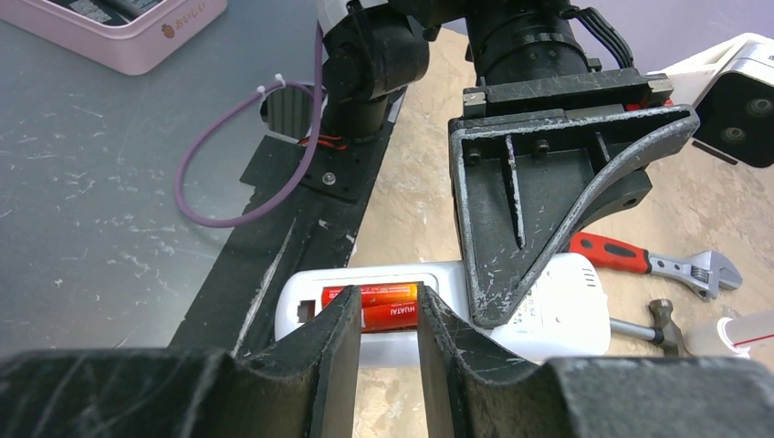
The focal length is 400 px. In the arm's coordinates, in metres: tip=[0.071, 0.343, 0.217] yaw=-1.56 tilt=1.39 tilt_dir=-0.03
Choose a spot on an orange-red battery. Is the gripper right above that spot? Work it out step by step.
Orange-red battery: pixel (396, 292)
Going straight down, the gripper lands at: (381, 309)
Offset right in the image ≈ 0.006 m
Offset up in the image ≈ 0.008 m
Image right, in the arm's axes = (cos(yaw), sin(yaw)) = (cos(-1.56), sin(-1.56)) = (0.011, -1.000)
Image up, in the arm's axes = (-sin(yaw), cos(yaw)) = (1.000, 0.011)
Move = offset right · image right + offset up · image up = 0.006 · (0.011, -1.000) + 0.008 · (1.000, 0.011) = (0.008, -0.006) m
Goal = tip + move = (0.071, 0.343) + (0.008, -0.006) = (0.079, 0.337) m
Length of the move = √(0.008² + (-0.006)²) = 0.010 m
Lined up (within 0.02 m)? 0.010 < 0.02, so yes
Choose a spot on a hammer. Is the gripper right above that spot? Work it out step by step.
Hammer: pixel (662, 335)
Going straight down, the gripper lands at: (381, 309)
Offset right in the image ≈ 0.311 m
Offset up in the image ≈ 0.059 m, ignoring height (the point only appears below the landing spot because of the viewpoint)
Image right, in the arm's axes = (cos(yaw), sin(yaw)) = (cos(-1.56), sin(-1.56)) = (0.011, -1.000)
Image up, in the arm's axes = (-sin(yaw), cos(yaw)) = (1.000, 0.011)
Move = offset right · image right + offset up · image up = 0.311 · (0.011, -1.000) + 0.059 · (1.000, 0.011) = (0.062, -0.310) m
Goal = tip + move = (0.071, 0.343) + (0.062, -0.310) = (0.133, 0.033) m
Length of the move = √(0.062² + (-0.310)²) = 0.316 m
Lined up (within 0.02 m)? 0.316 ≥ 0.02, so no
